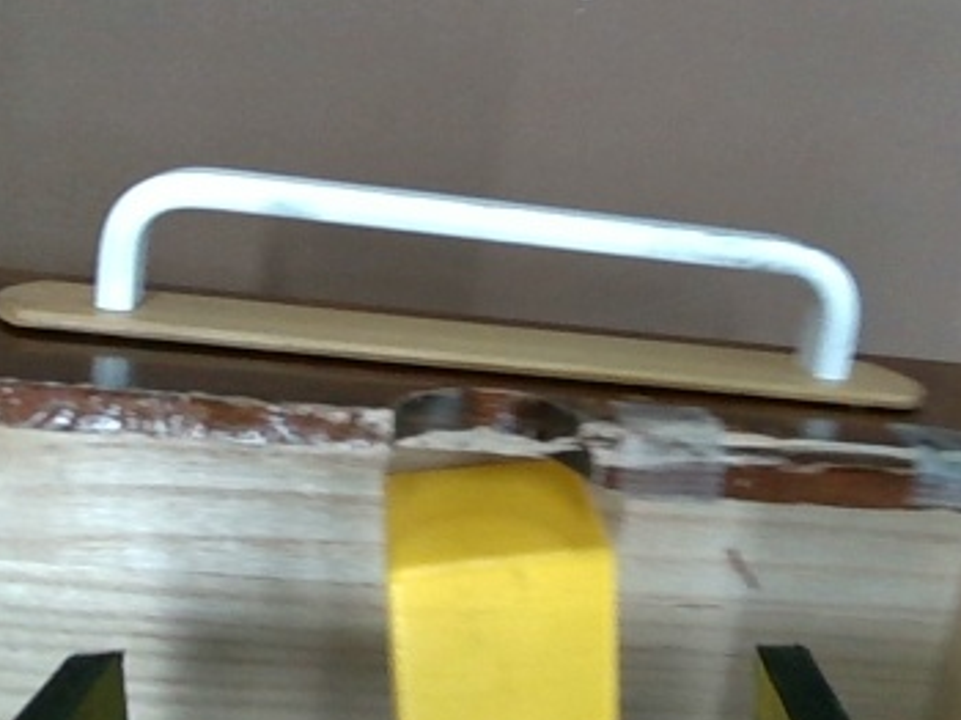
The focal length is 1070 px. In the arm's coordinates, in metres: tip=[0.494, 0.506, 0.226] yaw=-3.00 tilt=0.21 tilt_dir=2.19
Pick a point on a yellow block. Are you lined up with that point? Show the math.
Yellow block: pixel (501, 556)
Where the gripper would land: (413, 263)
Error right in the picture ≈ 0.014 m
Error up in the picture ≈ -0.016 m
Picture right, in the arm's axes = (cos(yaw), sin(yaw)) = (cos(-3.00), sin(-3.00)) = (-0.990, -0.141)
Picture up, in the arm's axes = (-sin(yaw), cos(yaw)) = (0.141, -0.990)
Move = error right × picture right + error up × picture up = 0.014 × (-0.990, -0.141) + (-0.016) × (0.141, -0.990) = (-0.016, 0.014) m
Goal = tip + move = (0.494, 0.506) + (-0.016, 0.014) = (0.478, 0.520) m
Length of the move = √((-0.016)² + 0.014²) = 0.021 m
Lined up (within 0.02 m)? 0.021 ≥ 0.02, so no
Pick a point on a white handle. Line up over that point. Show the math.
White handle: pixel (185, 190)
Where the gripper would land: (413, 263)
Error right in the picture ≈ -0.047 m
Error up in the picture ≈ 0.059 m
Picture right, in the arm's axes = (cos(yaw), sin(yaw)) = (cos(-3.00), sin(-3.00)) = (-0.990, -0.141)
Picture up, in the arm's axes = (-sin(yaw), cos(yaw)) = (0.141, -0.990)
Move = error right × picture right + error up × picture up = -0.047 × (-0.990, -0.141) + 0.059 × (0.141, -0.990) = (0.055, -0.052) m
Goal = tip + move = (0.494, 0.506) + (0.055, -0.052) = (0.549, 0.454) m
Length of the move = √(0.055² + (-0.052)²) = 0.076 m
Lined up to begin with (within 0.02 m)? 0.076 ≥ 0.02, so no
